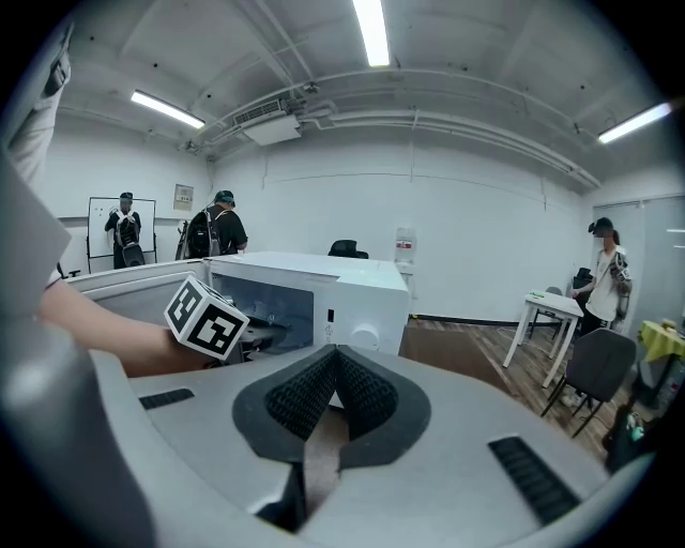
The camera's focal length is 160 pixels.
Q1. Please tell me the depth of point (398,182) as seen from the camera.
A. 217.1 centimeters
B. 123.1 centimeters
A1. A. 217.1 centimeters

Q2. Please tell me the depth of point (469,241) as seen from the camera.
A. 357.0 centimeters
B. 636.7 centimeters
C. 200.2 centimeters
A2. C. 200.2 centimeters

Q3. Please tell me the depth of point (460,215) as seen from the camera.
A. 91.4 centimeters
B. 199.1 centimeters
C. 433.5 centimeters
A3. B. 199.1 centimeters

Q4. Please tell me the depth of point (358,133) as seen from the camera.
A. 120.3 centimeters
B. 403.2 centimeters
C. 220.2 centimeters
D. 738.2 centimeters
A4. C. 220.2 centimeters

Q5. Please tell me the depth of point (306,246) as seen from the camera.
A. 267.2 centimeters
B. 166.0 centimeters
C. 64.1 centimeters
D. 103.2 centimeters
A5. A. 267.2 centimeters

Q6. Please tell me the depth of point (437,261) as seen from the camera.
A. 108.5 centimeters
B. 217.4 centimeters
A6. B. 217.4 centimeters

